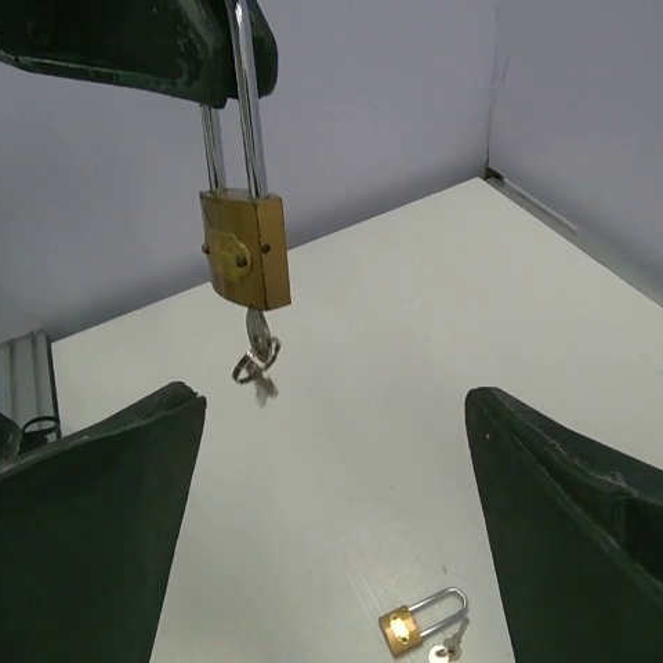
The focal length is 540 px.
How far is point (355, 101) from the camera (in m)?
0.743
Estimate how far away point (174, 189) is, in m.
0.712
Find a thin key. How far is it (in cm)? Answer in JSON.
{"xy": [453, 642], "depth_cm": 42.5}
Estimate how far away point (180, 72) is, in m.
0.125
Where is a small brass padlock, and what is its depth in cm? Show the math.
Pixel: (402, 631)
Endpoints: (385, 638), (466, 598)
Apparent size = sqrt((466 - 385)**2 + (638 - 598)**2) = 90 px
Physical size ~ 7.4 cm
Depth = focal length * physical size / apparent size = 540 * 7.4 / 90 = 44.4 cm
